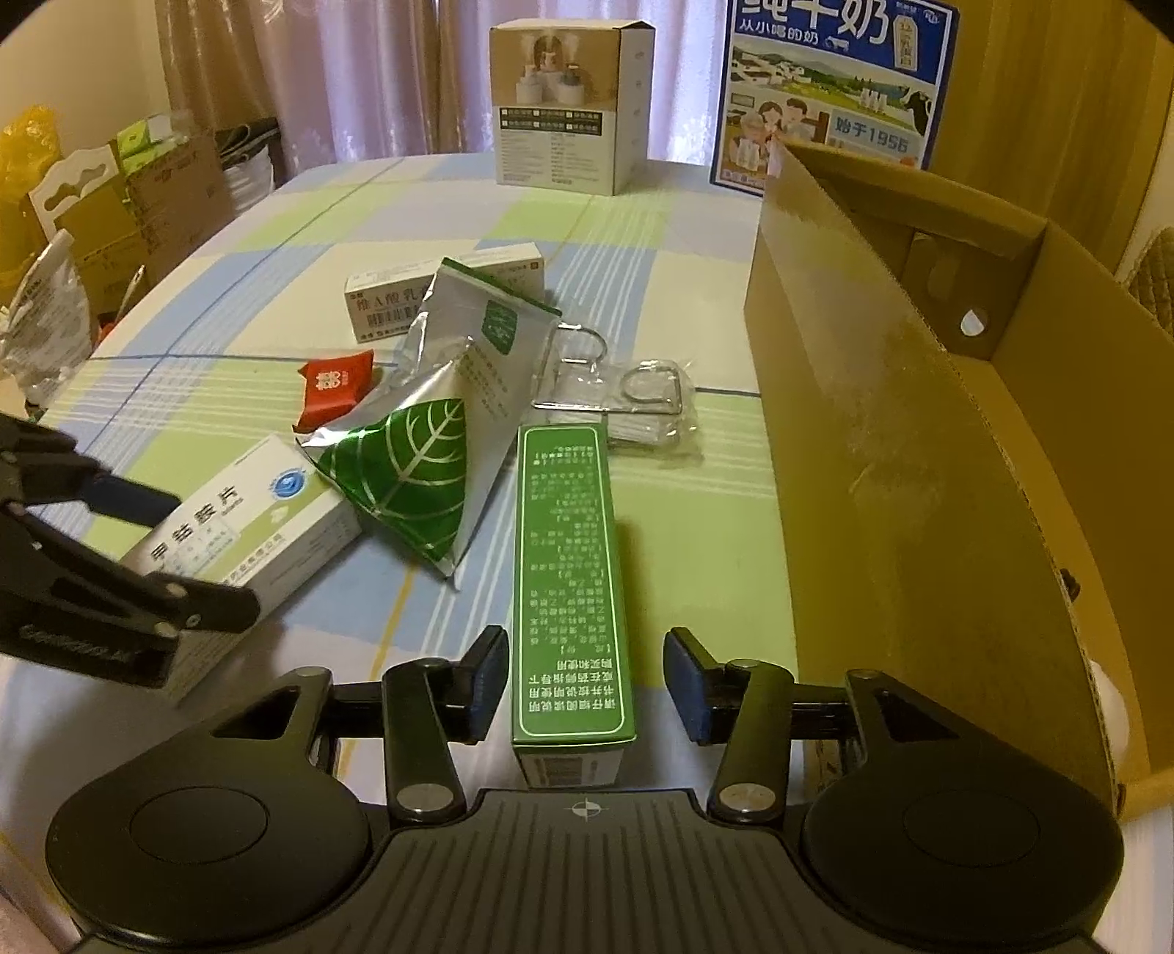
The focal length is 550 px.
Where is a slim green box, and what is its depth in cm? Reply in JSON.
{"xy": [572, 680], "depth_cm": 11.5}
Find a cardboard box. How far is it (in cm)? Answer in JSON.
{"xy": [572, 84], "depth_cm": 39.5}
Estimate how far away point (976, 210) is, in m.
0.239
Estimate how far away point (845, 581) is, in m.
0.150
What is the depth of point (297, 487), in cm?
21.0
